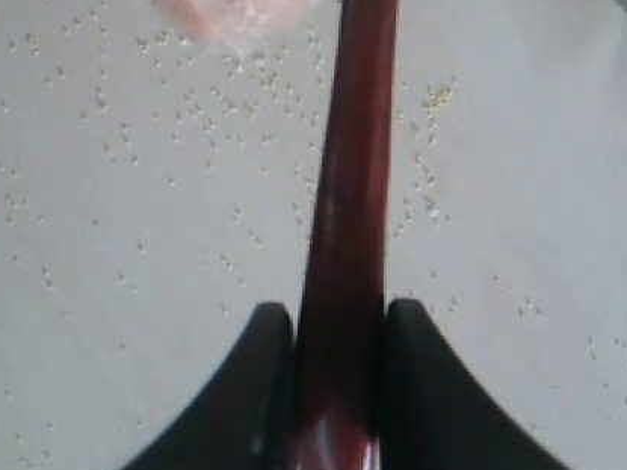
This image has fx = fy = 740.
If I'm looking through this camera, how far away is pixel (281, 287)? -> 12.3 inches
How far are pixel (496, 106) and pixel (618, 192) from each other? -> 2.4 inches
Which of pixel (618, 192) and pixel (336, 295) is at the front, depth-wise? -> pixel (336, 295)
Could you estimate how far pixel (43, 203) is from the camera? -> 12.0 inches
